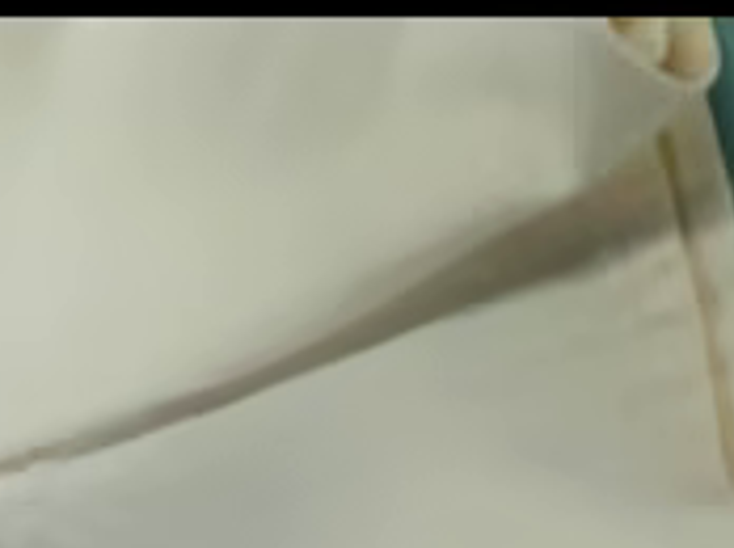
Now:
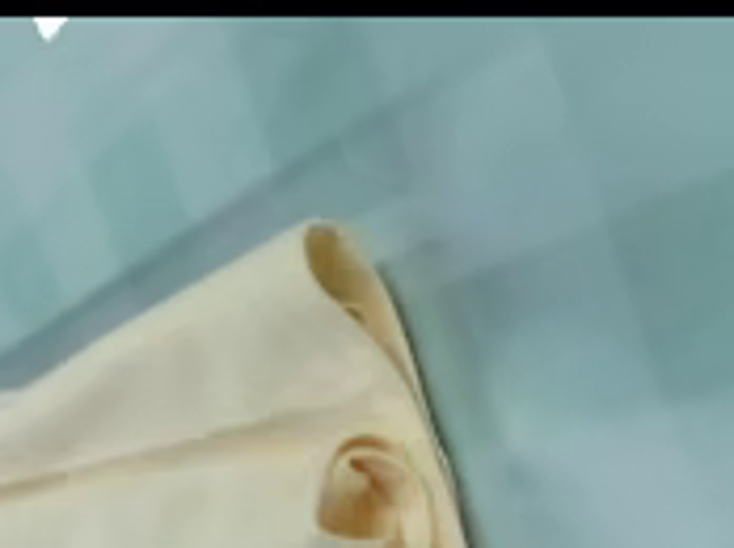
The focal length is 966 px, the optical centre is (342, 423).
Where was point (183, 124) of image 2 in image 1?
out of view
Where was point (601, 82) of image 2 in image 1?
out of view
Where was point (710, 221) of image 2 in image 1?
out of view
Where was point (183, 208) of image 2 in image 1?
out of view
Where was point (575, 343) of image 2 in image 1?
out of view
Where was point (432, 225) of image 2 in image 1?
out of view
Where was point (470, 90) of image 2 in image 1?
out of view
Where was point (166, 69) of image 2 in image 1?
out of view
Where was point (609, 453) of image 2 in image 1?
out of view
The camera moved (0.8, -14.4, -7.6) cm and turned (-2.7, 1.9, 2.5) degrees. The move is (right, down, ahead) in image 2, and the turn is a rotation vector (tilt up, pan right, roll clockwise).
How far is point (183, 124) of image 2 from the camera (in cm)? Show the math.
Match in image 1: out of view, so can't triangulate
Depth by eye ≈ 26.5 cm
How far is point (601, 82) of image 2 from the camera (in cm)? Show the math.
Match in image 1: out of view, so can't triangulate
Depth by eye ≈ 18.5 cm
